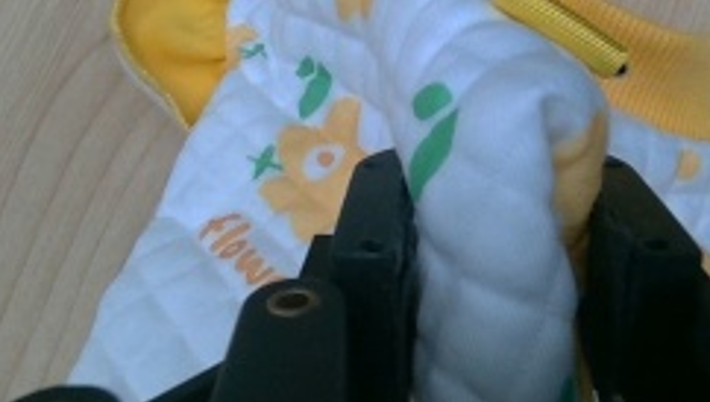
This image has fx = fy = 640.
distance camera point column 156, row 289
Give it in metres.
0.125 metres.

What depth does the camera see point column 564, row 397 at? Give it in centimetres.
7.7 centimetres.

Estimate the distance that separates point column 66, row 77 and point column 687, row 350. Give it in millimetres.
178 millimetres.

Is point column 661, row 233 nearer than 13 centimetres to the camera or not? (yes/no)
Yes.

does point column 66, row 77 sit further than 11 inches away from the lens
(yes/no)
No.

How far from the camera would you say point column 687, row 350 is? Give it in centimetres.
7.1 centimetres.

